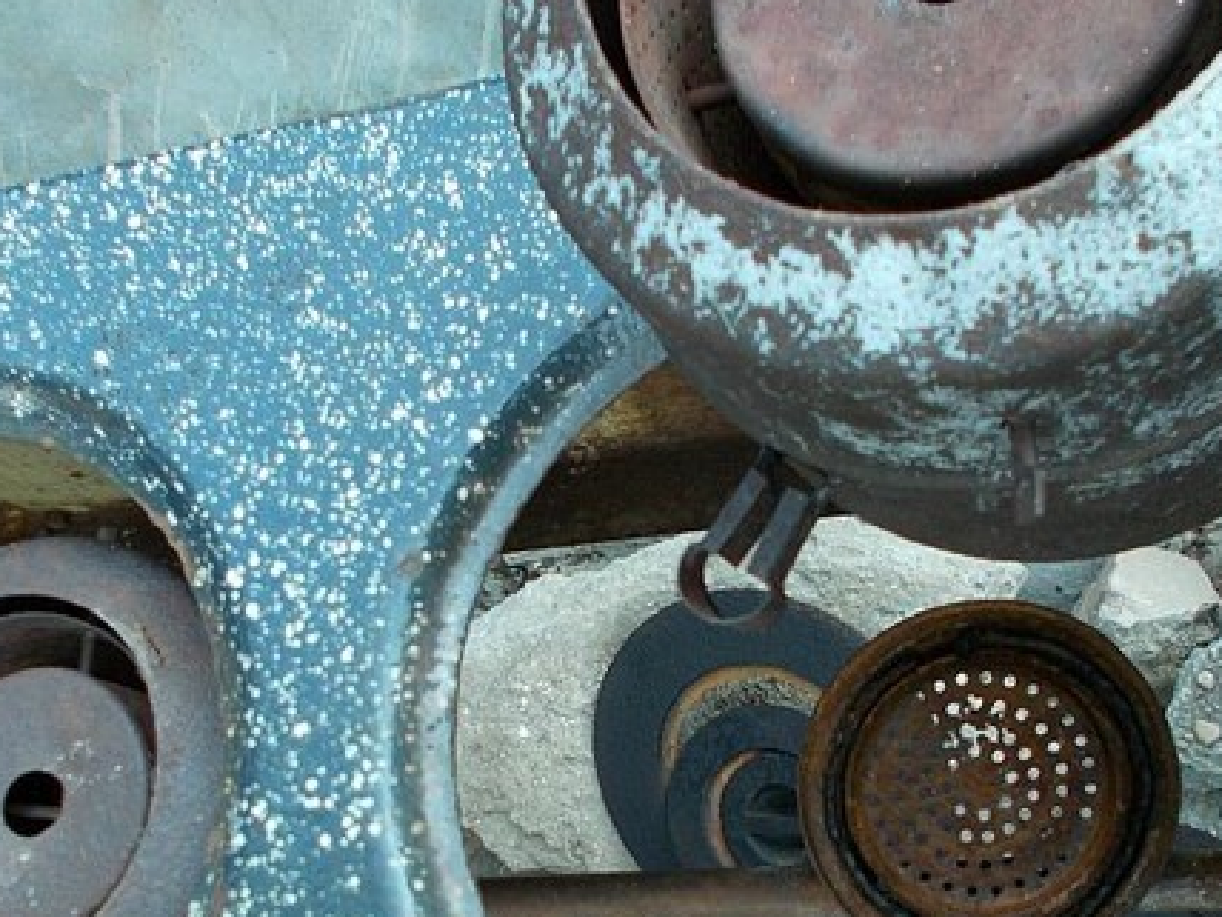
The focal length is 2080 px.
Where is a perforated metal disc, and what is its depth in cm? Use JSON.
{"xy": [989, 787], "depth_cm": 45.9}
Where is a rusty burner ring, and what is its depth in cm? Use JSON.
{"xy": [15, 801], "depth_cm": 47.5}
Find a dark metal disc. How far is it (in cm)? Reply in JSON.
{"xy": [32, 807], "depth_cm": 47.2}
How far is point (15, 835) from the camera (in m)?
0.459
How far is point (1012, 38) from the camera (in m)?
0.301
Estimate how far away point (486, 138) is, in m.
0.437
